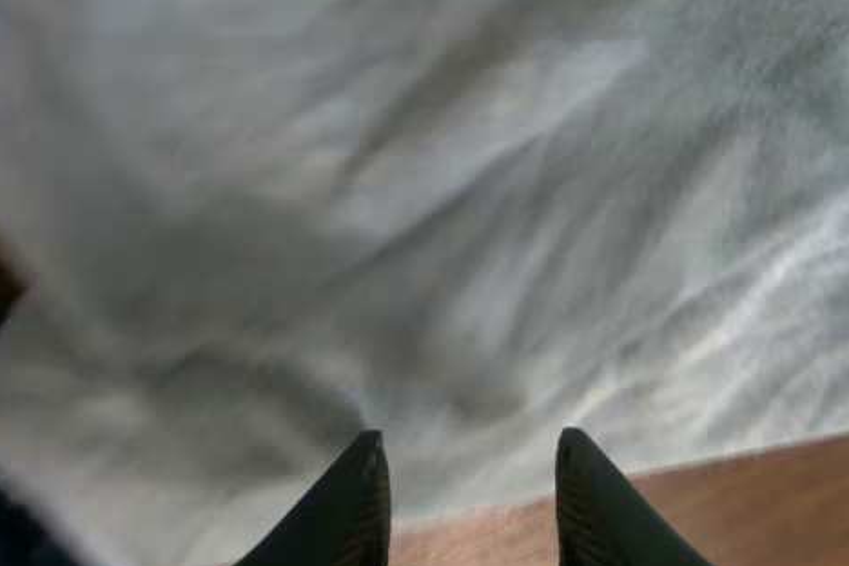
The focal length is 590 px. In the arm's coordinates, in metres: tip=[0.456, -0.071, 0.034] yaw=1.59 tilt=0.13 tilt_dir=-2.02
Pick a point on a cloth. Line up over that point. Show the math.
Cloth: pixel (461, 185)
Spot straight below the gripper: (488, 367)
Error right in the picture ~ -0.005 m
Error up in the picture ~ 0.039 m
Picture right, in the arm's axes = (cos(yaw), sin(yaw)) = (cos(1.59), sin(1.59)) = (-0.019, 1.000)
Picture up, in the arm's axes = (-sin(yaw), cos(yaw)) = (-1.000, -0.019)
Move = error right * picture right + error up * picture up = -0.005 * (-0.019, 1.000) + 0.039 * (-1.000, -0.019) = (-0.039, -0.006) m
Goal = tip + move = (0.456, -0.071) + (-0.039, -0.006) = (0.417, -0.077) m
Length of the move = sqrt((-0.039)**2 + (-0.006)**2) = 0.039 m
Lined up before moving (within 0.02 m)? 0.039 >= 0.02, so no
